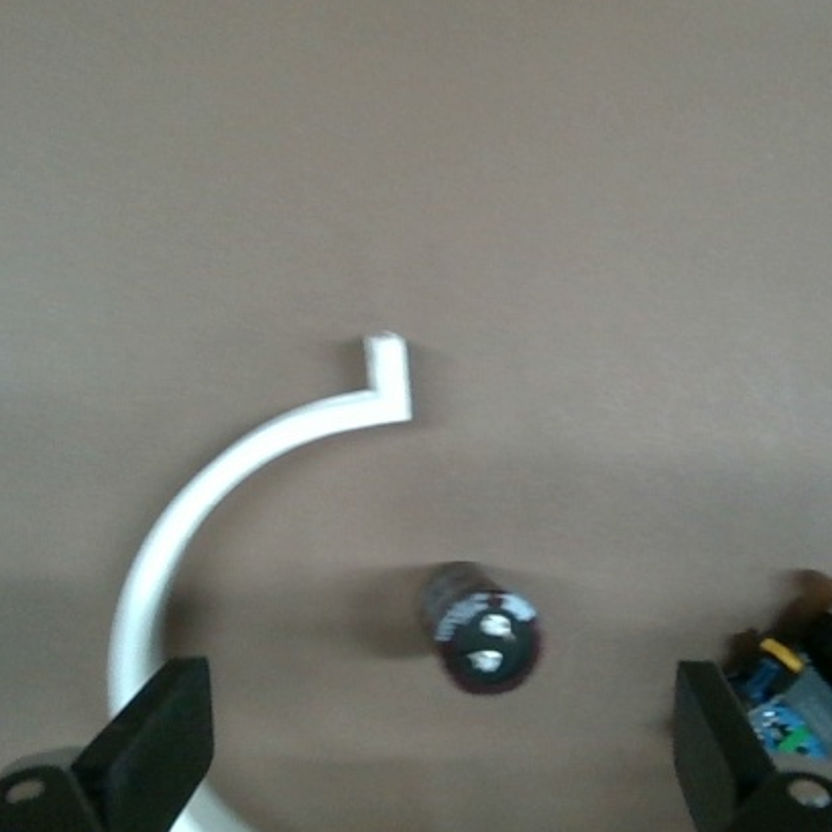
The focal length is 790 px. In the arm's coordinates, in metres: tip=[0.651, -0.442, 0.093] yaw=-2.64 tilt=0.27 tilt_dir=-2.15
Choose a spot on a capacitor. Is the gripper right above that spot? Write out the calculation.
Capacitor: at (485, 629)
Where the gripper would land: (393, 610)
Error right in the image ≈ 0.019 m
Error up in the image ≈ 0.004 m
Image right, in the arm's axes = (cos(yaw), sin(yaw)) = (cos(-2.64), sin(-2.64)) = (-0.877, -0.481)
Image up, in the arm's axes = (-sin(yaw), cos(yaw)) = (0.481, -0.877)
Move = error right * image right + error up * image up = 0.019 * (-0.877, -0.481) + 0.004 * (0.481, -0.877) = (-0.015, -0.013) m
Goal = tip + move = (0.651, -0.442) + (-0.015, -0.013) = (0.636, -0.455) m
Distance to move = sqrt((-0.015)^2 + (-0.013)^2) = 0.01985 m
Lined up (within 0.02 m)? 0.01985 < 0.02, so yes
